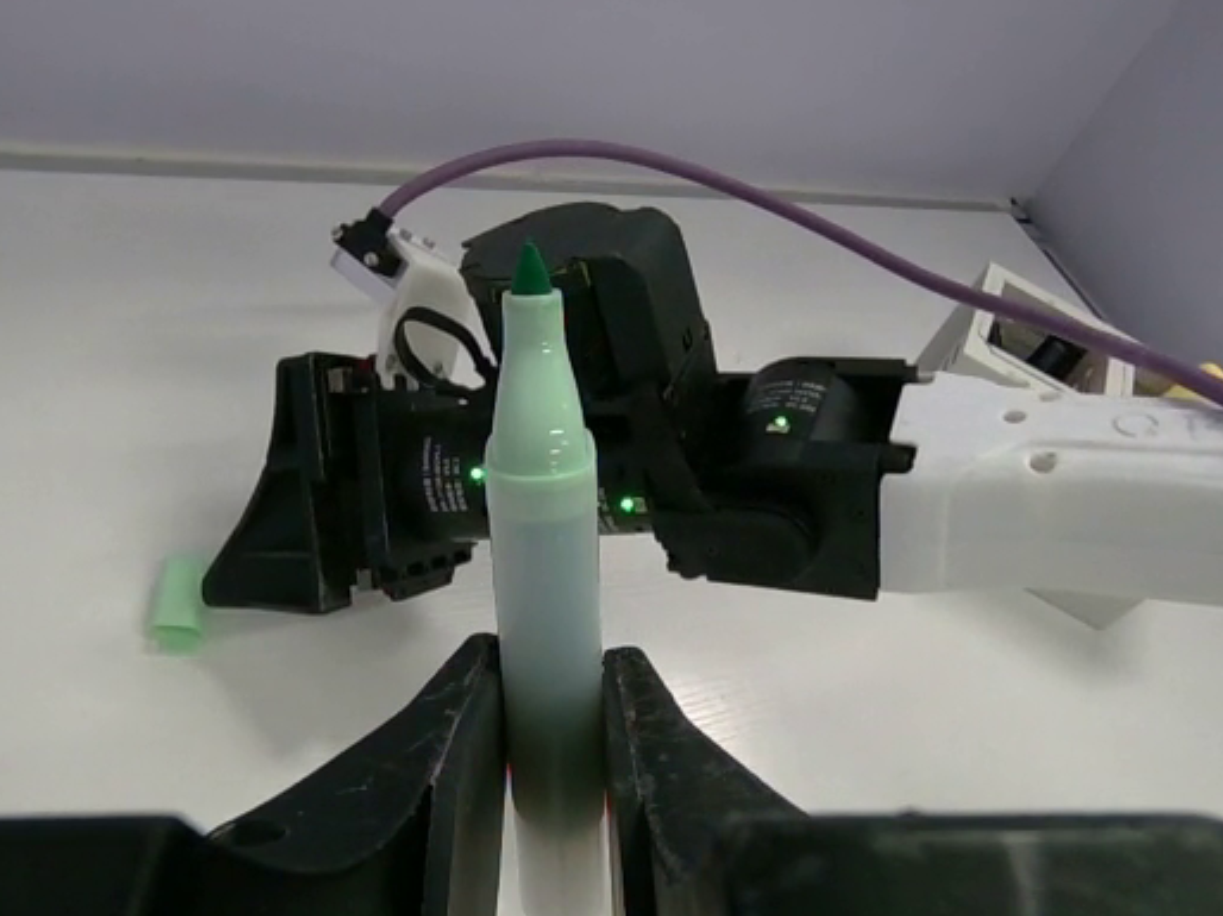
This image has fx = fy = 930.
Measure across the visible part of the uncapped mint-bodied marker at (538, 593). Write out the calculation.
Actual size ~ 1.4 cm
Opposite edges: (496, 595), (599, 592)
Apparent size = sqrt((599 - 496)**2 + (595 - 592)**2) = 103 px
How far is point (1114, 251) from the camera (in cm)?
89.5
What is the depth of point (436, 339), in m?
0.39
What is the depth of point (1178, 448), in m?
0.26
